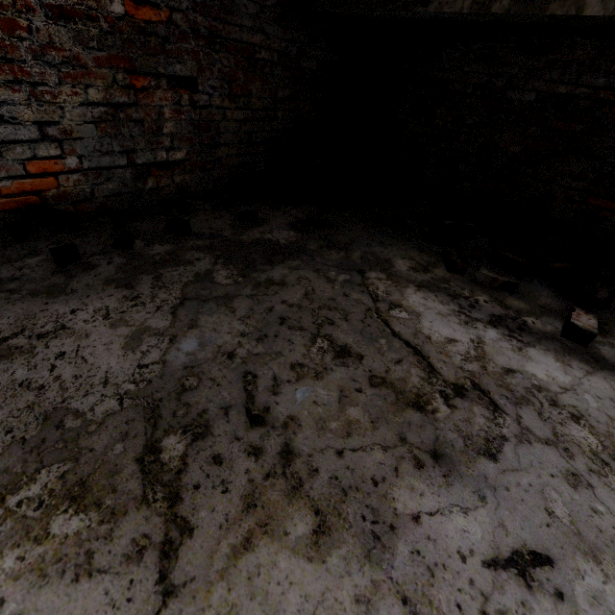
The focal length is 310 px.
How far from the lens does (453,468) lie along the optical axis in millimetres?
1056

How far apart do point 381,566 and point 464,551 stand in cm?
25

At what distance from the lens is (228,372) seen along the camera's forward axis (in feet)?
4.17

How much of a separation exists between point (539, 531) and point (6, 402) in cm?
177

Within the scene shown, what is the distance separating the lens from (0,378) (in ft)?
3.69

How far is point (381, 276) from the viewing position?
6.81ft

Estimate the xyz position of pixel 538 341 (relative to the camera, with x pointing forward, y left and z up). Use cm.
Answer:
(170, -128, -19)

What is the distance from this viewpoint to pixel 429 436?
3.75 feet

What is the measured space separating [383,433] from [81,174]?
2502 mm

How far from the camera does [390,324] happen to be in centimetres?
166

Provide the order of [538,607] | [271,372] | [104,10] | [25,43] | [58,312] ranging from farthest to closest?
[104,10]
[25,43]
[58,312]
[271,372]
[538,607]

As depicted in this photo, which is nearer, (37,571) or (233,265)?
(37,571)

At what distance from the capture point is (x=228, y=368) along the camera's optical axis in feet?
4.22

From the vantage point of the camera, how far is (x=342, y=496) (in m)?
0.94

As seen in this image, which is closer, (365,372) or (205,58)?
(365,372)

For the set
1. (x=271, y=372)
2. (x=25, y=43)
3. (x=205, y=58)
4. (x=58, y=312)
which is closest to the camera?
(x=271, y=372)

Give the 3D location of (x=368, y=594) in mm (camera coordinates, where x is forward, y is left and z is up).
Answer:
(768, -152, -716)

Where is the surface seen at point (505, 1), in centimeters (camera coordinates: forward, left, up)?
(192, -124, 192)

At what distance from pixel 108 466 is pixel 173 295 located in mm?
900

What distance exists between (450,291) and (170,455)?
5.97 ft

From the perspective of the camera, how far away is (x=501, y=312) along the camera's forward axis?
189cm

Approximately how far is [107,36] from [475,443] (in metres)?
2.97

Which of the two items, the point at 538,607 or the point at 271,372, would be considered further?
the point at 271,372
